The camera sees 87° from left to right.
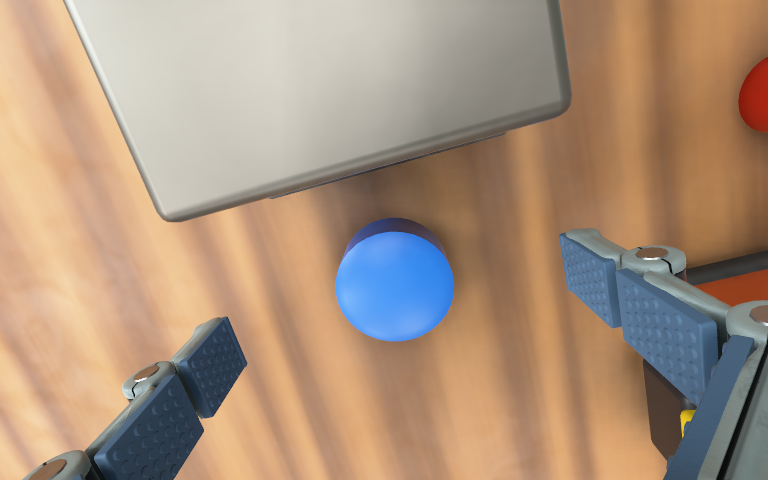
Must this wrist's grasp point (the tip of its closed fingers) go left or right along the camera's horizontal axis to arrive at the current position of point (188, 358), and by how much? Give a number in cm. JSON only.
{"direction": "left", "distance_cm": 7.2}

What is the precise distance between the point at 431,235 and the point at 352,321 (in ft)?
0.19

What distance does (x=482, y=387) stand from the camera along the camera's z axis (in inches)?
9.34

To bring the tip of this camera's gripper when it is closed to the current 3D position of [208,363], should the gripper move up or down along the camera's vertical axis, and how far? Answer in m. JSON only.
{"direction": "down", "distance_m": 0.020}

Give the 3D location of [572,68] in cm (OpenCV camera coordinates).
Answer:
(8.7, -7.9, 18.7)

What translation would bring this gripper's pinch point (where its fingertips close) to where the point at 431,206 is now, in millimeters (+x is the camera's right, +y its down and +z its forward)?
(20, -43, 39)

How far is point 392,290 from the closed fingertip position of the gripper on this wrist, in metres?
0.02

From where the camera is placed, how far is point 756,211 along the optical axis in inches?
8.01

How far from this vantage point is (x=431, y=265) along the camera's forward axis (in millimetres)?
185

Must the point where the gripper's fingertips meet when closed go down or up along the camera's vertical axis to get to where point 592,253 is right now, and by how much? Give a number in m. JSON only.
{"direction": "up", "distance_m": 0.021}

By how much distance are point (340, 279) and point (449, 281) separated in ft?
0.17

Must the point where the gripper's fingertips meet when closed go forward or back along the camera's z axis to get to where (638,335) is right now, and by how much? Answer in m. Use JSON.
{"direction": "back", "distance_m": 0.053}

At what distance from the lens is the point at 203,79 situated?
0.285ft

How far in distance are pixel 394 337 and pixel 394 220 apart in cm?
5.8

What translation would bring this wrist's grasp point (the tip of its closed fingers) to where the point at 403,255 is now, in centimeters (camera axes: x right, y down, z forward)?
(0.5, -1.9, 1.5)

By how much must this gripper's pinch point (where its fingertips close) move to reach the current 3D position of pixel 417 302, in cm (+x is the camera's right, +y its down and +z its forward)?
(1.2, 0.3, 2.2)

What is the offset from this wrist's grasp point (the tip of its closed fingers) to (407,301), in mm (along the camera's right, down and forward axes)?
(7, 3, 22)

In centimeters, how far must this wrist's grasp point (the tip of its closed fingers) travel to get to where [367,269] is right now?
2.4

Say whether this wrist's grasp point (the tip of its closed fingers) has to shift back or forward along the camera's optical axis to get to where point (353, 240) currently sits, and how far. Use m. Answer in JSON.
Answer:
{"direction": "forward", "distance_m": 0.034}

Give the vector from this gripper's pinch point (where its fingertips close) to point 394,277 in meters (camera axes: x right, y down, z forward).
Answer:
(0.001, -0.009, 0.018)
